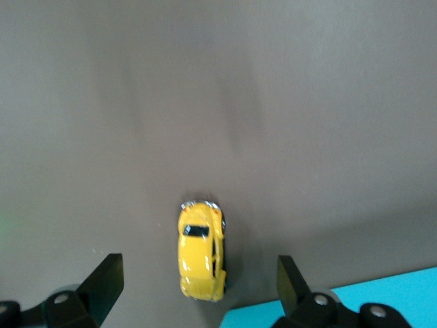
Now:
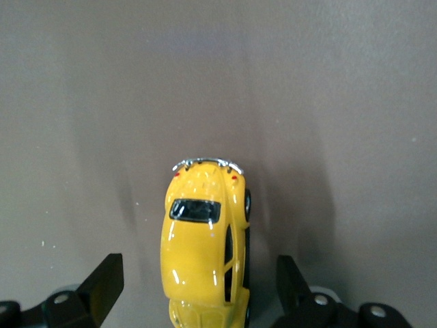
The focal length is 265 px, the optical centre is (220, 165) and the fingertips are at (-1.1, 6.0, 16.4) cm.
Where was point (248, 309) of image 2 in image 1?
[225, 281]
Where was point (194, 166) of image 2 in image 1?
[194, 205]
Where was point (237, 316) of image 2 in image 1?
[219, 286]
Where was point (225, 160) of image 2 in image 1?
[210, 201]
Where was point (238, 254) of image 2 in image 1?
[219, 252]
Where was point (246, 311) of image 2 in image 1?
[224, 283]
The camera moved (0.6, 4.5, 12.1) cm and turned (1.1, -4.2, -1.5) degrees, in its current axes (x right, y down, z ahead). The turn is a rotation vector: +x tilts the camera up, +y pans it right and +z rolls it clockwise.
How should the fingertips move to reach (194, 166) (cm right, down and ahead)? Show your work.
Same point in image 1: (194, 205)
Lens distortion: small
With the camera's turn undone = (194, 205) rotated by (-1.1, 4.2, 1.5) degrees = (212, 210)
Shift in y = 210 - 166 = 44 px
Pixels from centre = 210 - 165 = 45 px
Depth = (focal length * move down - pixels from centre * move ahead) / shift = (265 * 4.5 - 45 * 12.1) / 44 = (1192.5 - 544.5) / 44 = 648 / 44 = 14.7 cm
Right of the camera = (x - centre x) * depth / focal length = (194 - 220) * 14.7 / 265 = -1.4 cm
Down from the camera = (y - centre y) * depth / focal length = (166 - 165) * 14.7 / 265 = 0.1 cm
From the fingertips = (right, down, depth) - fingertips = (-1.4, 0.1, 14.7) - (-1.1, 6.0, 16.4) = (-0.3, -5.9, -1.7) cm
Between the fingers? no
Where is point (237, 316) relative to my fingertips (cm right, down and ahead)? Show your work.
Same point in image 1: (219, 286)
Lens distortion: small, but the shift is too small to rely on once the turn is undone
Estimated depth: about 14.5 cm
Right of the camera: about 1.0 cm
Down from the camera: about 8.4 cm
From the fingertips = (right, down, depth) - fingertips = (1.0, 8.4, 14.5) - (-1.1, 6.0, 16.4) = (2.1, 2.4, -1.9) cm
Between the fingers? no
